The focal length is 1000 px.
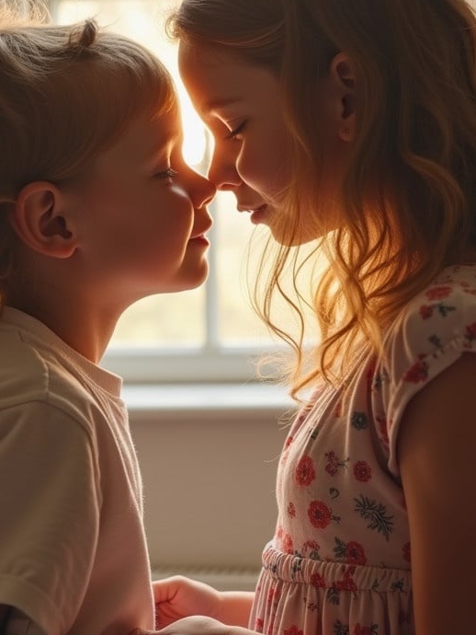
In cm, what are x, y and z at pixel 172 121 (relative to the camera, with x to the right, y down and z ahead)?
(-7, -21, 107)

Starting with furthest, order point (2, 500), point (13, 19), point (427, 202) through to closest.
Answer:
point (13, 19) → point (427, 202) → point (2, 500)

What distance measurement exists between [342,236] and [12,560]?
45 cm

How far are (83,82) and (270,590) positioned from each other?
54 cm

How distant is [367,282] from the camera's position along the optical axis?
39.3 inches

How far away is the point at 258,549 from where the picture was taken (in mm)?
1858

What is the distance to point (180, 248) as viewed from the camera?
3.55 feet

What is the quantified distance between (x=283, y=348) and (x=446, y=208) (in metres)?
1.19

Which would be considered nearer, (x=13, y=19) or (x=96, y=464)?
(x=96, y=464)

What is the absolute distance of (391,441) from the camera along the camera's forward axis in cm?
85

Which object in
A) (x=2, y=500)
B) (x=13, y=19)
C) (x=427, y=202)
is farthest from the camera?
(x=13, y=19)

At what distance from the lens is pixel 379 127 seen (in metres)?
0.95

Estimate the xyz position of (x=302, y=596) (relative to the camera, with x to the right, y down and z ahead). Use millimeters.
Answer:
(62, 269, 984)

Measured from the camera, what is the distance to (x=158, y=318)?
7.38ft

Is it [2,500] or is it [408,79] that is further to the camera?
[408,79]

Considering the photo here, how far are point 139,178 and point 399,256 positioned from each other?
28cm

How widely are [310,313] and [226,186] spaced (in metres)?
0.62

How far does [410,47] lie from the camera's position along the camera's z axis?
3.13 ft

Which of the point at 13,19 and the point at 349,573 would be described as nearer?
the point at 349,573

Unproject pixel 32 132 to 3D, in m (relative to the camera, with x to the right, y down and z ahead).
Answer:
(-0.20, -0.18, 0.96)

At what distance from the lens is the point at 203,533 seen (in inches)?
73.5

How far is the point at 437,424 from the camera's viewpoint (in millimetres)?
805

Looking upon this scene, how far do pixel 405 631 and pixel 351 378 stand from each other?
23 cm
